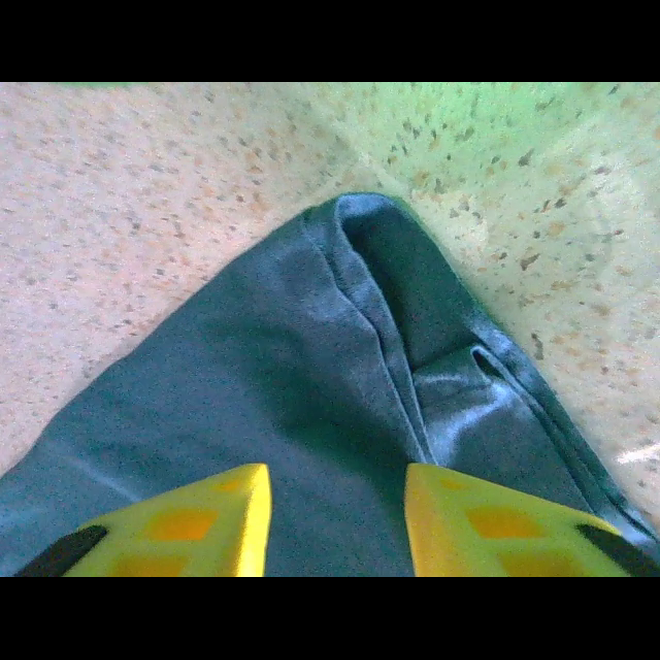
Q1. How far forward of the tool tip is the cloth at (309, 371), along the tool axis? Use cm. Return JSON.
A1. {"estimate_cm": 4.9}

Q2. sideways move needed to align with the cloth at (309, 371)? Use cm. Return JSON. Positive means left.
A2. {"left_cm": 0.9}

